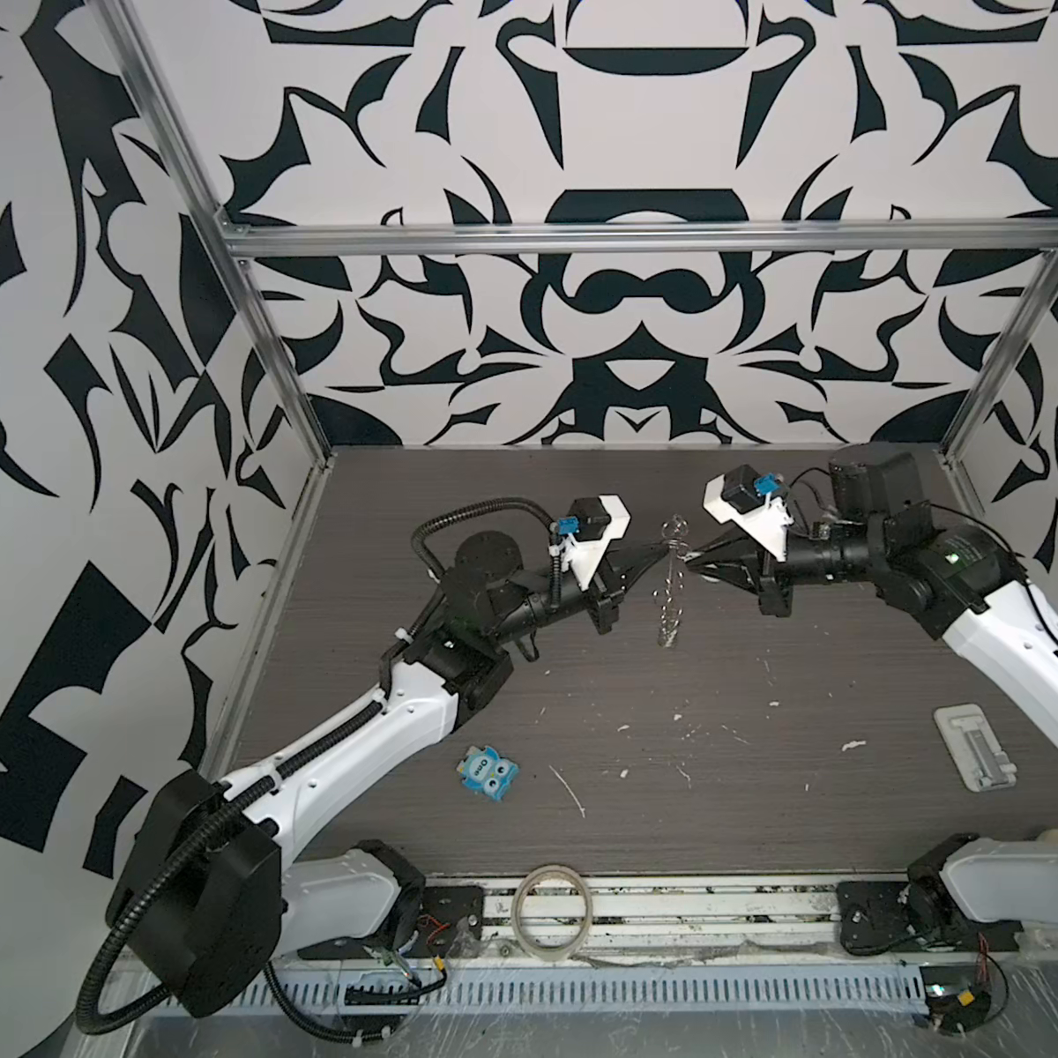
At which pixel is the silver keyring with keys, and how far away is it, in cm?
(705, 650), 97.3 cm
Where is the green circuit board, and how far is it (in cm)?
(957, 998), 71.7 cm
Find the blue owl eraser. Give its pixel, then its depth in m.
(485, 770), 0.850 m
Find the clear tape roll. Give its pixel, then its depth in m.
(526, 942), 0.732 m
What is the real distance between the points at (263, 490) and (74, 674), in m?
0.402
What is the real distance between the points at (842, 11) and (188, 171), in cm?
81.9
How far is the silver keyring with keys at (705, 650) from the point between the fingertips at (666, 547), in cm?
33.0
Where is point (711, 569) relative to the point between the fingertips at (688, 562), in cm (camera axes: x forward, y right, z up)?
-0.9, 2.3, -0.6
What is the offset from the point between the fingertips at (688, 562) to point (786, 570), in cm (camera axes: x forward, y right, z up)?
-7.0, 8.1, -0.2
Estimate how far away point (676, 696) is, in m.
0.931
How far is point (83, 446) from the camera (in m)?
0.719
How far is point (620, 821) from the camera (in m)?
0.833
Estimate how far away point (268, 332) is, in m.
1.051
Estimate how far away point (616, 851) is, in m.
0.807
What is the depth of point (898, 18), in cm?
76.2
